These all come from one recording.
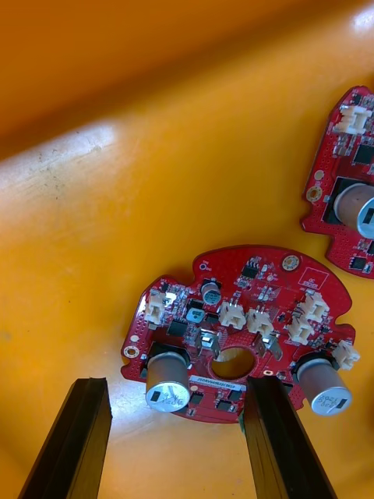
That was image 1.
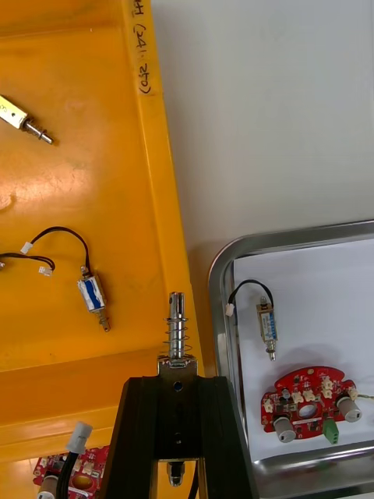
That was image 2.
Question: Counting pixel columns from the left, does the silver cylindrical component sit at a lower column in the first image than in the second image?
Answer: Yes

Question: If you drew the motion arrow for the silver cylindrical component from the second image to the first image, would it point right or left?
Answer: Left

